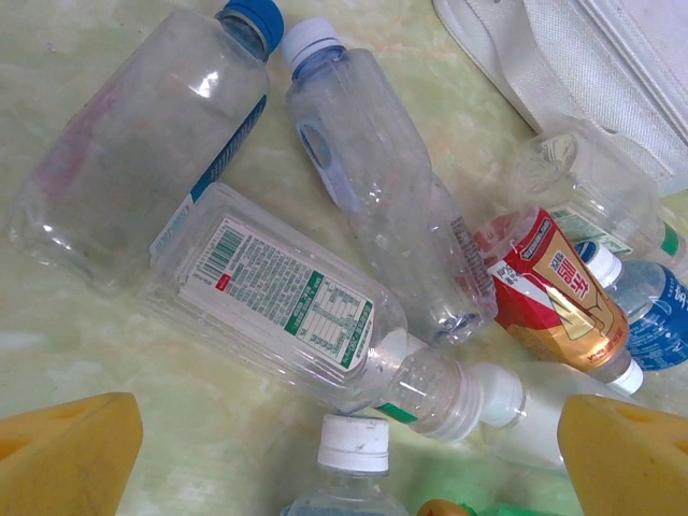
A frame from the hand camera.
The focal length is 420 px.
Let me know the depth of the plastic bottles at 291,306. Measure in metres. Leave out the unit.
0.160
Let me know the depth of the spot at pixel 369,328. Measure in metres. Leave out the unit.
0.176
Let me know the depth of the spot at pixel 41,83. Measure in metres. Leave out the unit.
0.197
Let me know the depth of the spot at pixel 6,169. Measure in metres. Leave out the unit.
0.183
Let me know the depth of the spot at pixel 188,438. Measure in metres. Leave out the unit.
0.189
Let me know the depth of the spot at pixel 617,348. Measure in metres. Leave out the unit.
0.238
